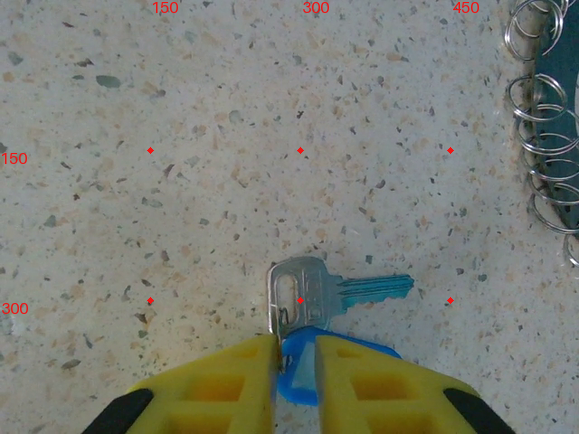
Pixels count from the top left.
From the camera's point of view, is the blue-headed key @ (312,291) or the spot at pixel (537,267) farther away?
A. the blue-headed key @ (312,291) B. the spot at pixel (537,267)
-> B
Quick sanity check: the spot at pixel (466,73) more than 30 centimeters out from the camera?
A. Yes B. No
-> B
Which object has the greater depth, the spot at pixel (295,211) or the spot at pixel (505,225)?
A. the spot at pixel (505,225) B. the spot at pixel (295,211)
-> A
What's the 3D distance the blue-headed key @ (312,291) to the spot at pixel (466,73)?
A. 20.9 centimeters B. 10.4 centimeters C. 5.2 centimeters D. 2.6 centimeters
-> B
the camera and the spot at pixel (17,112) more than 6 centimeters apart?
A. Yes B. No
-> A
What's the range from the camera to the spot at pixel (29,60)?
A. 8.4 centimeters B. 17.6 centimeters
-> A
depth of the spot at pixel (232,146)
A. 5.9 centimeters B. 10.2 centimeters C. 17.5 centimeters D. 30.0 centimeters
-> B
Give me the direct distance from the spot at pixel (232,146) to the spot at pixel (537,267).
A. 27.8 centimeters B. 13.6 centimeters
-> B
